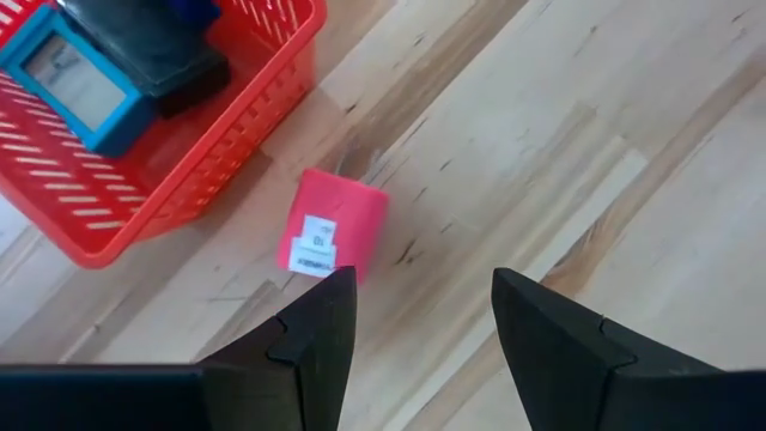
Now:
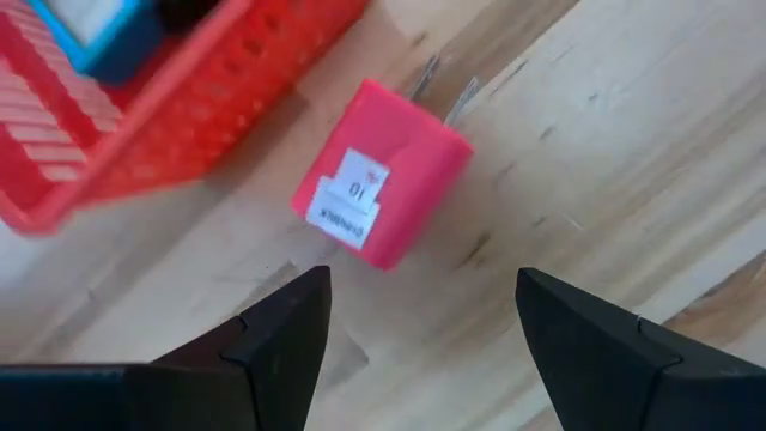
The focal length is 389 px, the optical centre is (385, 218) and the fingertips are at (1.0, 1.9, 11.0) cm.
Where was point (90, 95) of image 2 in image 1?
[98, 166]
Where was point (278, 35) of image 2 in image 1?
[254, 118]
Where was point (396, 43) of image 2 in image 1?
[334, 111]
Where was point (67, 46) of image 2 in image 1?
[79, 131]
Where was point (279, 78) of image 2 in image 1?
[251, 144]
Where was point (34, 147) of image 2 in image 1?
[76, 207]
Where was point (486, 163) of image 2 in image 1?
[408, 189]
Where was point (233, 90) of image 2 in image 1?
[222, 156]
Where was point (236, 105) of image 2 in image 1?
[222, 166]
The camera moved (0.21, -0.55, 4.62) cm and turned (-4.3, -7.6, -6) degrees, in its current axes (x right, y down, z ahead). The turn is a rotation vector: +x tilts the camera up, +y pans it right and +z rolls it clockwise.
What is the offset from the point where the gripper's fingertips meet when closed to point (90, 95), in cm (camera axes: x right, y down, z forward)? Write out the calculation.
Same point in image 1: (98, 166)
Lens distortion: small
With the camera's turn undone = (98, 166) rotated by (4.3, 7.6, 6) degrees = (175, 116)
Shift in x = 175 - 90 = 85 px
Pixels from centre = 175 - 385 = -210 px
Depth = (focal length · move right - pixels from centre · move ahead) / shift = (389 · 0.21 - (-210) · 4.62) / 85 = (81.69 - (-970.2)) / 85 = 1051.89 / 85 = 12.4 cm
Right of the camera ≈ -9.6 cm
Down from the camera ≈ -4.0 cm
Offset = (right, down, depth) - fingertips = (-9.6, -4.0, 12.4) - (1.0, 1.9, 11.0) = (-10.6, -5.9, 1.4) cm
Between the fingers? no
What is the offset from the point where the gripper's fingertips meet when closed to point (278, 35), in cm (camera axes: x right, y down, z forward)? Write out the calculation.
Same point in image 1: (254, 118)
Lens distortion: small
With the camera's turn undone = (254, 118) rotated by (4.3, 7.6, 6) degrees = (319, 80)
Shift in y = 80 - 35 = 45 px
Pixels from centre = 80 - 218 = -138 px
Depth = (focal length · move down - pixels from centre · move ahead) / shift = (389 · (-0.55) - (-138) · 4.62) / 45 = (-213.95 - (-637.56)) / 45 = 423.61 / 45 = 9.4 cm
Right of the camera = (x - centre x) · depth / focal length = (278 - 385) · 9.4 / 389 = -2.6 cm
Down from the camera = (y - centre y) · depth / focal length = (35 - 218) · 9.4 / 389 = -4.4 cm
Offset = (right, down, depth) - fingertips = (-2.6, -4.4, 9.4) - (1.0, 1.9, 11.0) = (-3.6, -6.3, -1.6) cm
Between the fingers? no
